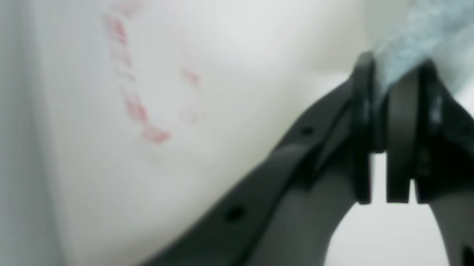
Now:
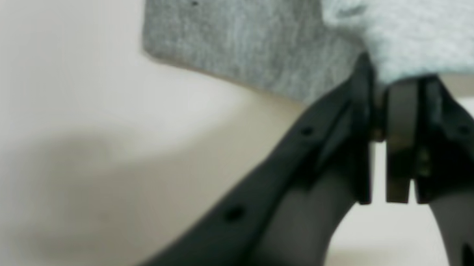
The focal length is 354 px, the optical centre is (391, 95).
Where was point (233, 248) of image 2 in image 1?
on the gripper
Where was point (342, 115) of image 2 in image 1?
on the gripper
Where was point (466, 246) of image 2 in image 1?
on the gripper
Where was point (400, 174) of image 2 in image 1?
on the gripper
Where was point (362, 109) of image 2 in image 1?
on the gripper
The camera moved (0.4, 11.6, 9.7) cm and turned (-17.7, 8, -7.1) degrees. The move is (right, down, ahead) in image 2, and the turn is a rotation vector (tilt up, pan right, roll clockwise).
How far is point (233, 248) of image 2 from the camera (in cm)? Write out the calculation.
In image 1: it moves with the camera, so can't triangulate
Depth by eye ≈ 5.5 cm
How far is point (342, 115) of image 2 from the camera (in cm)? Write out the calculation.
In image 1: it moves with the camera, so can't triangulate
Depth by eye ≈ 9.3 cm
